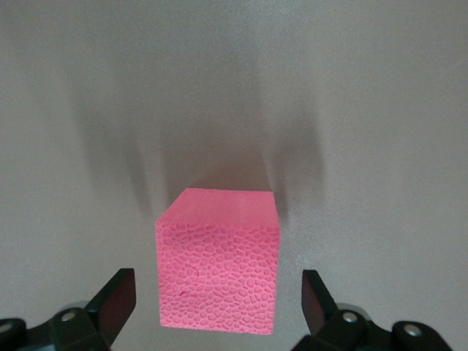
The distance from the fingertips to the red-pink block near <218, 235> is 46 millimeters.
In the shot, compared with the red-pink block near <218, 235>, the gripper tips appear lower.
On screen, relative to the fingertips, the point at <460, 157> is higher.
